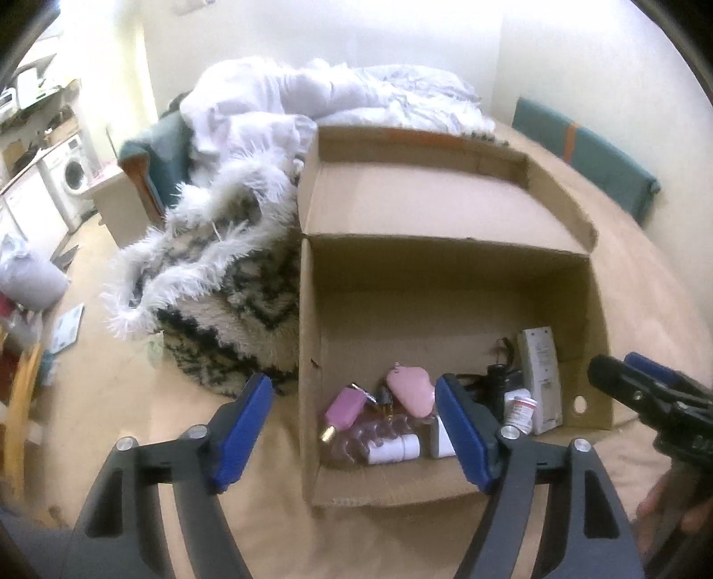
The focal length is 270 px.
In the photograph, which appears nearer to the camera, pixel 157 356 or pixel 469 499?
pixel 469 499

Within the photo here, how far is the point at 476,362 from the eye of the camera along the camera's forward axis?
10.53 inches

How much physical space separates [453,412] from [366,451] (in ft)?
0.506

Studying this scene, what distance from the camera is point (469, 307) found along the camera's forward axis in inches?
11.27

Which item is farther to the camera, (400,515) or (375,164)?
(375,164)

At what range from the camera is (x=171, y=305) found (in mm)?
229

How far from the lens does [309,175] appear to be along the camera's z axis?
0.733 feet

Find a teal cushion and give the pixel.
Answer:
(588, 161)

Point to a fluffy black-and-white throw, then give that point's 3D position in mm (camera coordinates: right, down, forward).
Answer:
(214, 285), at (-134, -17, 239)

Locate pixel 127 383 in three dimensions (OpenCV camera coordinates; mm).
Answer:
(-843, 298, 730)

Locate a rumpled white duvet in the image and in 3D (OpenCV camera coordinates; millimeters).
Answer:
(311, 103), at (-125, -599, 655)

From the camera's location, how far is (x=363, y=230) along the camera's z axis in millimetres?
193

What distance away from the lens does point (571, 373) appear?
0.228m

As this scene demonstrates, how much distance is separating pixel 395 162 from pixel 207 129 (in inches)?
13.77

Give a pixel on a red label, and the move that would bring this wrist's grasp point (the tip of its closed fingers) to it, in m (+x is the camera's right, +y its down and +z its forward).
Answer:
(519,409), offset (0.159, 0.067, 0.083)

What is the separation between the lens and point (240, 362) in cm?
24.9

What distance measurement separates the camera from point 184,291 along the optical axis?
0.764ft

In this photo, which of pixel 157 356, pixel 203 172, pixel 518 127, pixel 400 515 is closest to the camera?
pixel 400 515

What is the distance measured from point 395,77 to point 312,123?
1159 millimetres

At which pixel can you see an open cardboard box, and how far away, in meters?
[445, 285], 0.275 meters

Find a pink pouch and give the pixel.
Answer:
(410, 389)

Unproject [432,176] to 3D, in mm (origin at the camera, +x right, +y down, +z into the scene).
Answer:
(92, -147, 283)

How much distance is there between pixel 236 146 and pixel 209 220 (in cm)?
21.0
